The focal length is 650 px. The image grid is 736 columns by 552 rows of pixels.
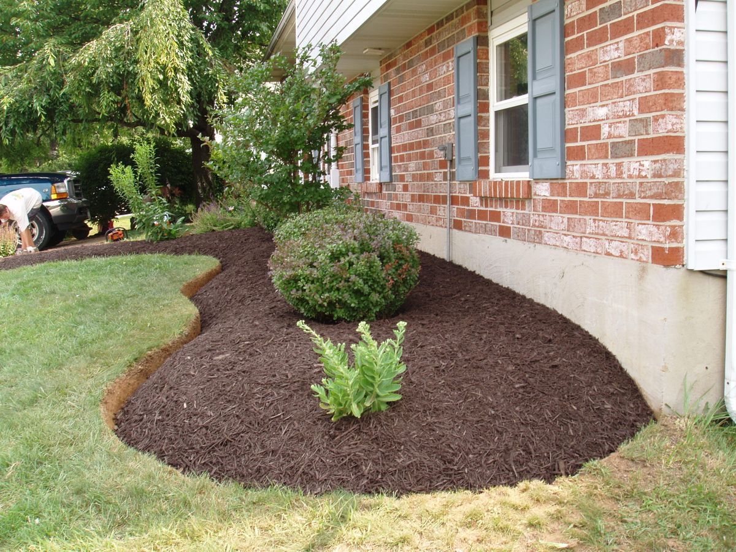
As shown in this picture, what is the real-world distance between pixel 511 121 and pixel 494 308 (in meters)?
1.66

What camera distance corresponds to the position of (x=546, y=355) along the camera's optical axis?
419cm

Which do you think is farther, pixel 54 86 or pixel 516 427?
pixel 54 86

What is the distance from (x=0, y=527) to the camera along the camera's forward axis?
9.64 feet

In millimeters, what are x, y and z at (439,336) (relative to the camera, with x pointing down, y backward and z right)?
(427, -4594, 505)

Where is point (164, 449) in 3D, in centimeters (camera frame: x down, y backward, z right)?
(100, -375, -117)

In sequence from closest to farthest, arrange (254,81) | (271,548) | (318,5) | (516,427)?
(271,548)
(516,427)
(254,81)
(318,5)

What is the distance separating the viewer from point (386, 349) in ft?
12.2

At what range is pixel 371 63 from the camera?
30.5 feet

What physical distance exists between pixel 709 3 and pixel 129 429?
420cm

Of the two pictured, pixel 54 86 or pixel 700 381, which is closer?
pixel 700 381

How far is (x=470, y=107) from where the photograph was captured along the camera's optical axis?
5.92m

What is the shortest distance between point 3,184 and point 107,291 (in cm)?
820

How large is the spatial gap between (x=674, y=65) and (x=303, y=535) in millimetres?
3079

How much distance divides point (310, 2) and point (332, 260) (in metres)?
6.26

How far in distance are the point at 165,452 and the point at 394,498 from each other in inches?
55.2

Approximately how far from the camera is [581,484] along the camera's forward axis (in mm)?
3256

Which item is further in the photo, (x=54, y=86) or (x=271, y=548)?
(x=54, y=86)

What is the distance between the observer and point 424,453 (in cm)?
344

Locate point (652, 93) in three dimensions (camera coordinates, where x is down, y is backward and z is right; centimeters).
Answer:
(-101, -361, 158)

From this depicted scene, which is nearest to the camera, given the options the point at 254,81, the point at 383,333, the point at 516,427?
the point at 516,427

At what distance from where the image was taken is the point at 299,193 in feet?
24.3

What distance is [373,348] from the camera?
3547 millimetres
